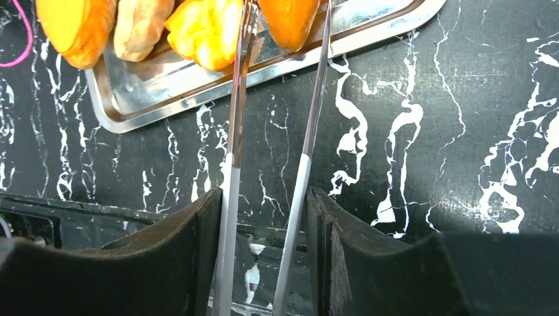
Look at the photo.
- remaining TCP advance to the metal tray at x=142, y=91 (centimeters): 16.4
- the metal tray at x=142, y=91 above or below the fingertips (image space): above
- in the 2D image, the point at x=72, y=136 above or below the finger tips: above
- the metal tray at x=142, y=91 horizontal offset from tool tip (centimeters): left 13.1
